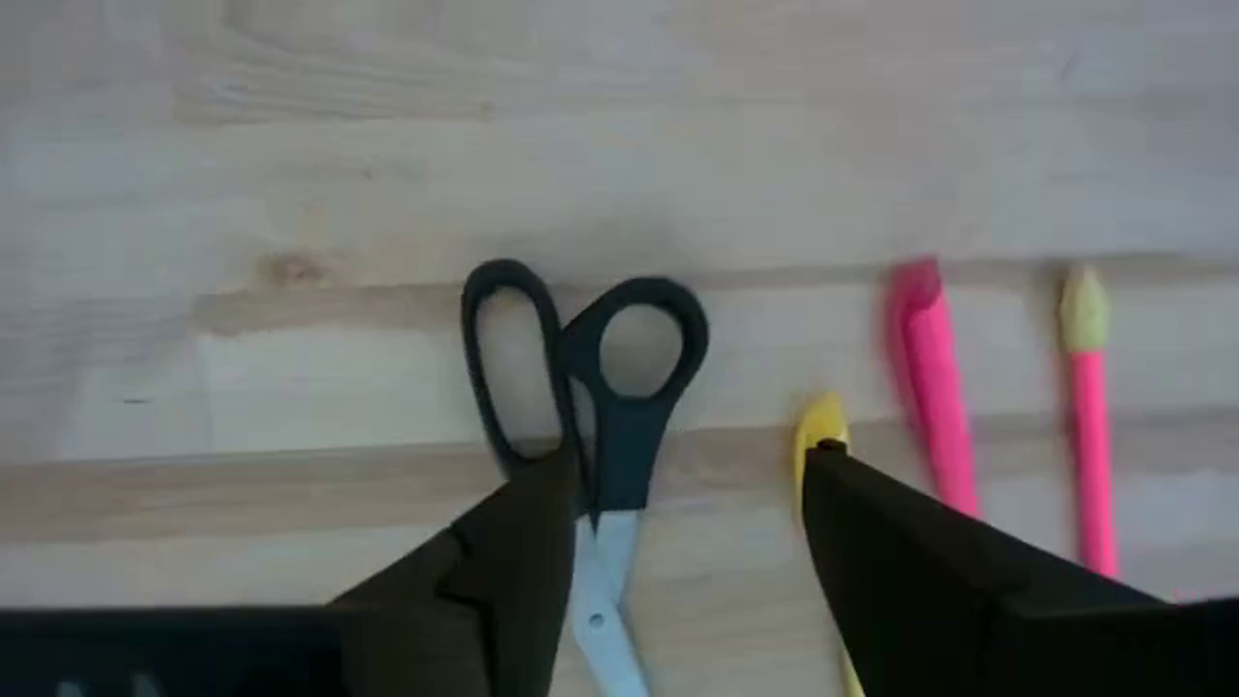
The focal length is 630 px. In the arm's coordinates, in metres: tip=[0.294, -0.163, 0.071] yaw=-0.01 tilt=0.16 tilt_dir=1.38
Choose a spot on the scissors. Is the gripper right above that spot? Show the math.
Scissors: pixel (630, 417)
Going straight down, the gripper lands at: (651, 368)
Gap right in the picture ~ -0.007 m
Gap up in the picture ~ -0.012 m
Picture right, in the arm's axes = (cos(yaw), sin(yaw)) = (cos(-0.01), sin(-0.01)) = (1.000, -0.010)
Picture up, in the arm's axes = (-sin(yaw), cos(yaw)) = (0.010, 1.000)
Move = gap right * picture right + gap up * picture up = -0.007 * (1.000, -0.010) + (-0.012) * (0.010, 1.000) = (-0.007, -0.012) m
Goal = tip + move = (0.294, -0.163) + (-0.007, -0.012) = (0.287, -0.175) m
Length of the move = sqrt((-0.007)**2 + (-0.012)**2) = 0.014 m
Lined up (within 0.02 m)? 0.014 < 0.02, so yes
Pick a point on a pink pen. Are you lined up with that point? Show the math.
Pink pen: pixel (918, 335)
Going straight down, the gripper lands at: (651, 368)
Gap right in the picture ~ 0.078 m
Gap up in the picture ~ 0.010 m
Picture right, in the arm's axes = (cos(yaw), sin(yaw)) = (cos(-0.01), sin(-0.01)) = (1.000, -0.010)
Picture up, in the arm's axes = (-sin(yaw), cos(yaw)) = (0.010, 1.000)
Move = gap right * picture right + gap up * picture up = 0.078 * (1.000, -0.010) + 0.010 * (0.010, 1.000) = (0.078, 0.009) m
Goal = tip + move = (0.294, -0.163) + (0.078, 0.009) = (0.372, -0.154) m
Length of the move = sqrt(0.078**2 + 0.009**2) = 0.079 m
Lined up (within 0.02 m)? 0.079 >= 0.02, so no
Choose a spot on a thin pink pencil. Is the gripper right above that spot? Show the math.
Thin pink pencil: pixel (1087, 310)
Going straight down, the gripper lands at: (651, 368)
Gap right in the picture ~ 0.128 m
Gap up in the picture ~ 0.017 m
Picture right, in the arm's axes = (cos(yaw), sin(yaw)) = (cos(-0.01), sin(-0.01)) = (1.000, -0.010)
Picture up, in the arm's axes = (-sin(yaw), cos(yaw)) = (0.010, 1.000)
Move = gap right * picture right + gap up * picture up = 0.128 * (1.000, -0.010) + 0.017 * (0.010, 1.000) = (0.128, 0.016) m
Goal = tip + move = (0.294, -0.163) + (0.128, 0.016) = (0.422, -0.147) m
Length of the move = sqrt(0.128**2 + 0.016**2) = 0.129 m
Lined up (within 0.02 m)? 0.129 >= 0.02, so no
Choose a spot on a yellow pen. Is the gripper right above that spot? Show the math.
Yellow pen: pixel (823, 423)
Going straight down, the gripper lands at: (651, 368)
Gap right in the picture ~ 0.051 m
Gap up in the picture ~ -0.016 m
Picture right, in the arm's axes = (cos(yaw), sin(yaw)) = (cos(-0.01), sin(-0.01)) = (1.000, -0.010)
Picture up, in the arm's axes = (-sin(yaw), cos(yaw)) = (0.010, 1.000)
Move = gap right * picture right + gap up * picture up = 0.051 * (1.000, -0.010) + (-0.016) * (0.010, 1.000) = (0.051, -0.017) m
Goal = tip + move = (0.294, -0.163) + (0.051, -0.017) = (0.345, -0.180) m
Length of the move = sqrt(0.051**2 + (-0.017)**2) = 0.054 m
Lined up (within 0.02 m)? 0.054 >= 0.02, so no
